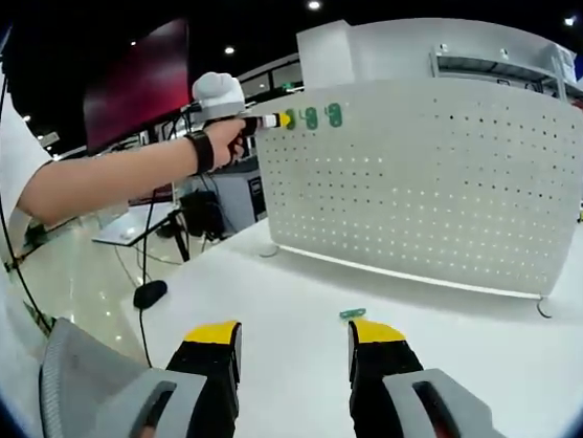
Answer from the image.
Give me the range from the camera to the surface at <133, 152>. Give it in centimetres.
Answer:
20.7cm
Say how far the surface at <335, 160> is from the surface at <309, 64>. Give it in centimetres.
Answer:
270.8cm
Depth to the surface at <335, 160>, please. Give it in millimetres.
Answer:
405mm
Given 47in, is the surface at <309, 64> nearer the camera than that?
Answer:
Nope
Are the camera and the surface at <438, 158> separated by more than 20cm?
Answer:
Yep
